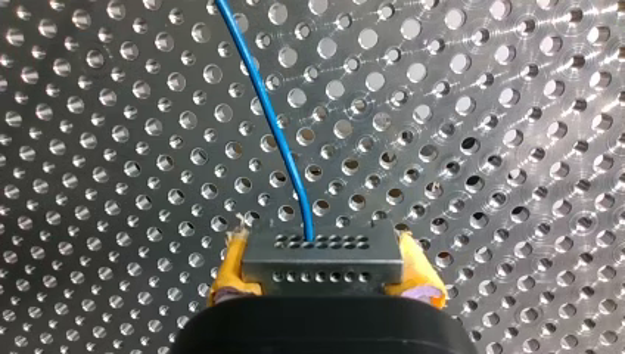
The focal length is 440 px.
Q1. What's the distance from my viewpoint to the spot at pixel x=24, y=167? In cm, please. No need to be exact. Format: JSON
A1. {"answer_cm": 26}

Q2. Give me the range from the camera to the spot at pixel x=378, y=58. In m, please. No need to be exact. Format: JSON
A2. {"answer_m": 0.21}

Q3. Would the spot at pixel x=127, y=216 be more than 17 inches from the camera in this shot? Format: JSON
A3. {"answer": false}

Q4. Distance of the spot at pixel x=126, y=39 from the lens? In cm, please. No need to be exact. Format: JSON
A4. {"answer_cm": 23}

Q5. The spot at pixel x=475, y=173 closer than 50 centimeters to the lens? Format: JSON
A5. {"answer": true}

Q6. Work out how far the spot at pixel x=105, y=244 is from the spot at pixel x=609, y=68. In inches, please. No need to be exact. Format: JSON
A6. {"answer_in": 11}

